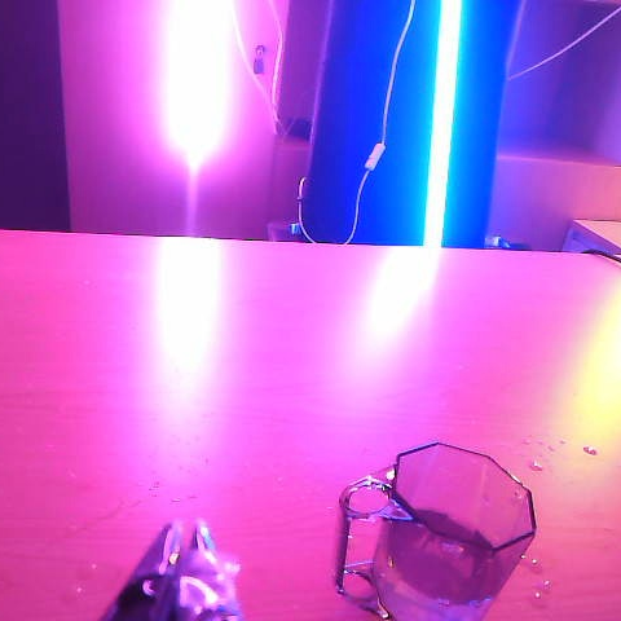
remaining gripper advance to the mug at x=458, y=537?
15.0 cm.
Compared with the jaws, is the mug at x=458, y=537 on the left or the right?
Right.
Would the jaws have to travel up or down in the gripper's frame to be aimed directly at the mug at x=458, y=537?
Down.
